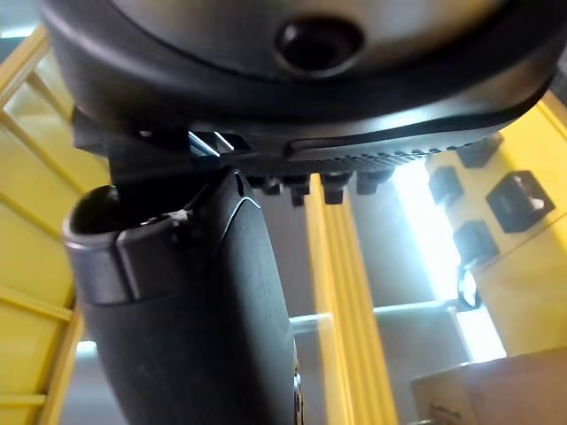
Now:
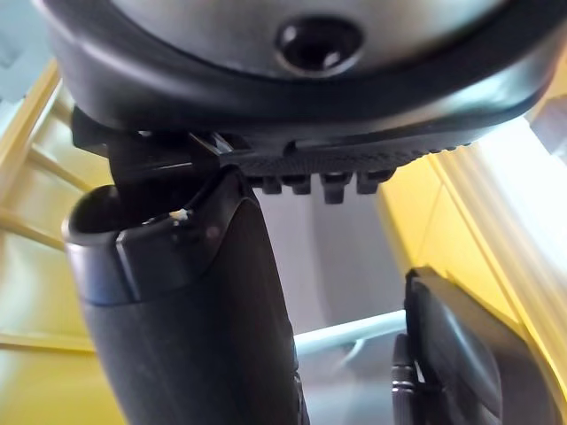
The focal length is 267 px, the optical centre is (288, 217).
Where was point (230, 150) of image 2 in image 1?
on the gripper
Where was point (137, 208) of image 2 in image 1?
on the gripper
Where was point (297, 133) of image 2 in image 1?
on the gripper
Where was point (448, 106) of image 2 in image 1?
on the gripper
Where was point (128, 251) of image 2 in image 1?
on the gripper
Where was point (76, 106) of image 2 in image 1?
on the gripper
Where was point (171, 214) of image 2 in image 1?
on the gripper
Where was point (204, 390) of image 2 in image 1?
on the gripper
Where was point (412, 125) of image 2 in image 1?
on the gripper
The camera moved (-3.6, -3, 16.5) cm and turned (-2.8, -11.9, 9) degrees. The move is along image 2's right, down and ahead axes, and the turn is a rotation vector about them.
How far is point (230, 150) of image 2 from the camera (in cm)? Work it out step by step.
In image 1: it moves with the camera, so can't triangulate
Estimated depth ≈ 8.4 cm
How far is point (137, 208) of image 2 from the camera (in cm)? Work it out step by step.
In image 1: it moves with the camera, so can't triangulate
Estimated depth ≈ 6.8 cm
